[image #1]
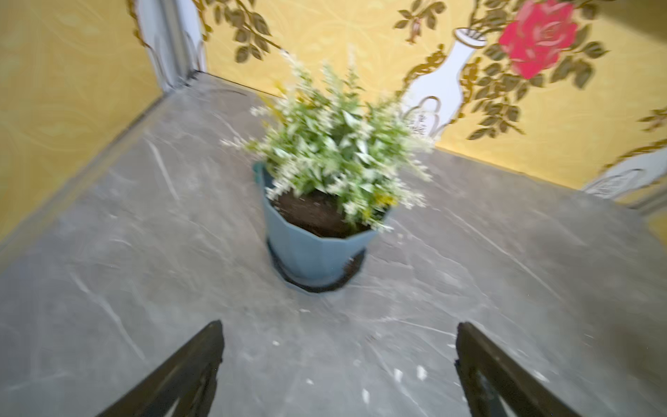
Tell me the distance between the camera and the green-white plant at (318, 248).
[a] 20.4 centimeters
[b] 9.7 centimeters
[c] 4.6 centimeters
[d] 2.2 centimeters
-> a
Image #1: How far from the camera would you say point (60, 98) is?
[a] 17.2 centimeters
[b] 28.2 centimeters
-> b
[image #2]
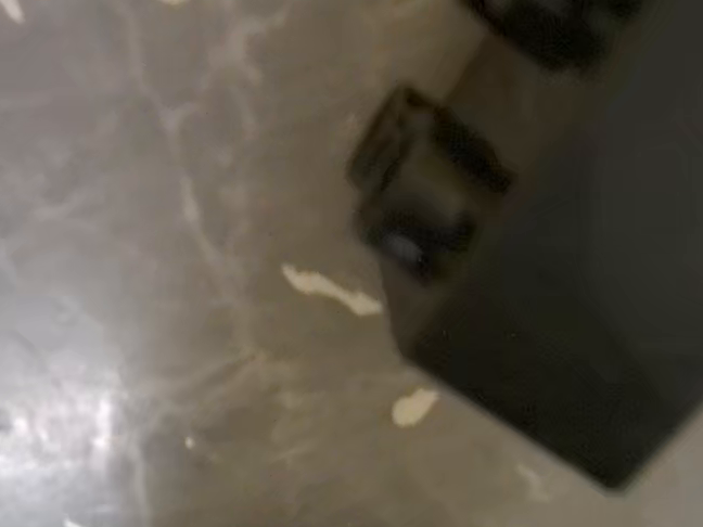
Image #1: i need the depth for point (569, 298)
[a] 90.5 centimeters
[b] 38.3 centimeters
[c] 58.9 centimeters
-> b
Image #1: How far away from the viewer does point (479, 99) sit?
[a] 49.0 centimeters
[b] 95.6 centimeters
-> a
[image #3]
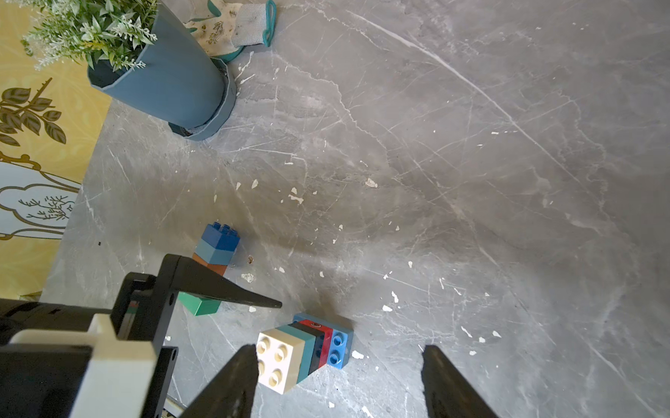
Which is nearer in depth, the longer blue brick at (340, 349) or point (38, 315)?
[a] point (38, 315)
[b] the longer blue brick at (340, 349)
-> a
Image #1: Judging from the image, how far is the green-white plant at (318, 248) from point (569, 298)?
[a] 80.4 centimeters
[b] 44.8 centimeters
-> b
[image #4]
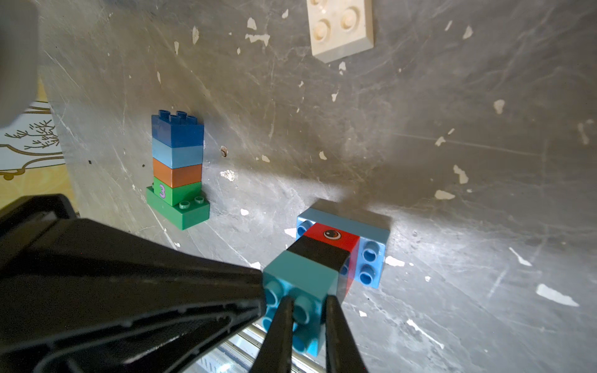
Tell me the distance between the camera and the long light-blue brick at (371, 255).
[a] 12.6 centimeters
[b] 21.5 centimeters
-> a
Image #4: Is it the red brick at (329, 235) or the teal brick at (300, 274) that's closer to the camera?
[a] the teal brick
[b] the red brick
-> a
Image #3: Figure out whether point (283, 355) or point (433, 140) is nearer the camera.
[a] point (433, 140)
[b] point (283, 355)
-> b
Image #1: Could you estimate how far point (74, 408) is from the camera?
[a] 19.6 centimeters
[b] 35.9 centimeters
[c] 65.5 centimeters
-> a
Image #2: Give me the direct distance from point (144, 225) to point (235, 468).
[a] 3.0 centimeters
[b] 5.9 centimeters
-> a
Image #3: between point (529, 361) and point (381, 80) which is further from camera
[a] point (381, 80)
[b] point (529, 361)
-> a
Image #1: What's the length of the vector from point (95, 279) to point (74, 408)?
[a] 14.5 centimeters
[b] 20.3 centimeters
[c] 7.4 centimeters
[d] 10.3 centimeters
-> d
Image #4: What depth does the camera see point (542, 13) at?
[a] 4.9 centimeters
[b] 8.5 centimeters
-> b
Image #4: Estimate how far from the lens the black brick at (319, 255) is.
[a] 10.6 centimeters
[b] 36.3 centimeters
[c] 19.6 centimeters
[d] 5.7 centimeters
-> a
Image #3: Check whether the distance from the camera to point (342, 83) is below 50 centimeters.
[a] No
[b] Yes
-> b
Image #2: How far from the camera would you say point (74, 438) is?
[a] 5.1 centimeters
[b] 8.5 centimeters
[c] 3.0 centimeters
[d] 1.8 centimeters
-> b
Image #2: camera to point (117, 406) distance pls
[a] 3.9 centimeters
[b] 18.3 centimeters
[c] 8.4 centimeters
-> c
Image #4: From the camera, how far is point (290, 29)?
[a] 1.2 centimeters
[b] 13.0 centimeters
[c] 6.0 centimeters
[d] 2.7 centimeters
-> b
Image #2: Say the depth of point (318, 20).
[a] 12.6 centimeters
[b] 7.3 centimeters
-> b
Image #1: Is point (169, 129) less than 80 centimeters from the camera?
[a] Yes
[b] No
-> a
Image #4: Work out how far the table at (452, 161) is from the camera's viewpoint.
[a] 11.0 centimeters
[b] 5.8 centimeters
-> a
